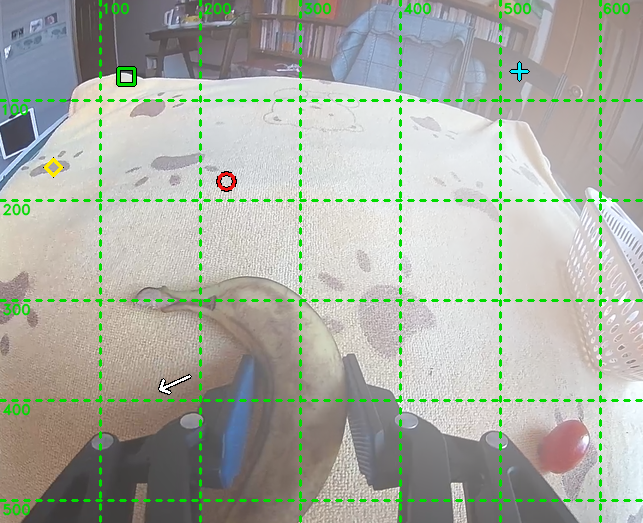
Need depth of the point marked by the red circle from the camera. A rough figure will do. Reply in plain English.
From where the picture was taken, the point marked by the red circle is about 19 cm away.
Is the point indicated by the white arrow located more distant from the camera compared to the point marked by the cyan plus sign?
no
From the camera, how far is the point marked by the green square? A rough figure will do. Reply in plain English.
From the viewpoint of this photo, the point marked by the green square is 29 cm away.
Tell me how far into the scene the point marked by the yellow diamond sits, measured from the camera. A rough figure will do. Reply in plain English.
The point marked by the yellow diamond appears at a camera distance of 19 cm.
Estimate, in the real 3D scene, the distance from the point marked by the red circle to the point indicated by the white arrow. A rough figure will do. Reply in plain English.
The actual distance between the point marked by the red circle and the point indicated by the white arrow is close to 13 cm.
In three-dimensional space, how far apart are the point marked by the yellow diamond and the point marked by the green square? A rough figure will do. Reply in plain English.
In the real scene, the point marked by the yellow diamond and the point marked by the green square are separated by 18 cm, point to point.
